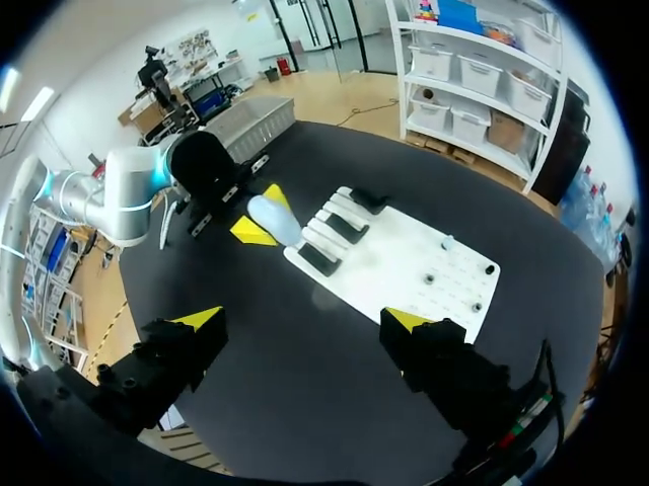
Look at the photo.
> Less than 100 millimeters between the lens and the point at x=307, y=323? True or false?
false
> What's the distance from my viewpoint to the point at x=430, y=251? A rough figure will do.
roughly 264 millimeters
> Which of the point at x=442, y=128 or the point at x=341, y=169 is the shorter distance from the camera?
the point at x=341, y=169
> Distance from camera: which is greater, the point at x=286, y=145 or the point at x=262, y=406?
the point at x=286, y=145
> Camera-to-point at x=332, y=63 range? A rough figure will do.
roughly 2837 millimeters
